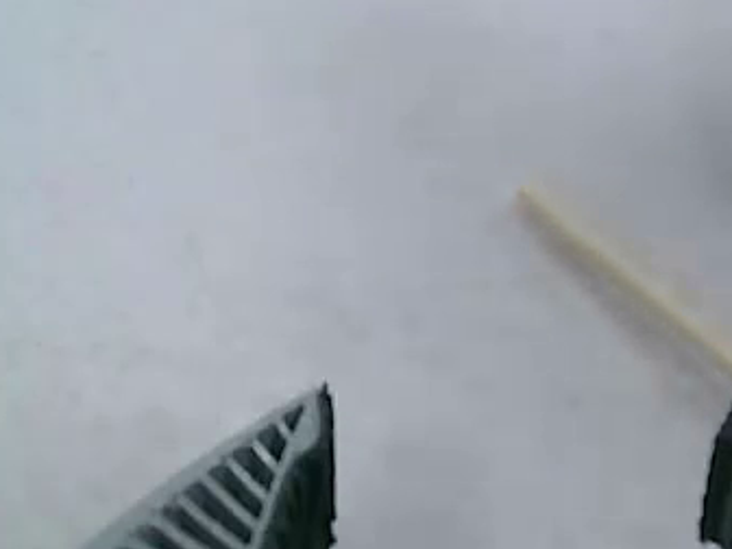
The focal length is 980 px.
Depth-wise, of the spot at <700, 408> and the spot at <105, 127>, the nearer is the spot at <700, 408>.
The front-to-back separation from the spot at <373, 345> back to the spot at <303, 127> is 3.7 centimetres.
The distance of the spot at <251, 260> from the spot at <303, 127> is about 4.1 centimetres.
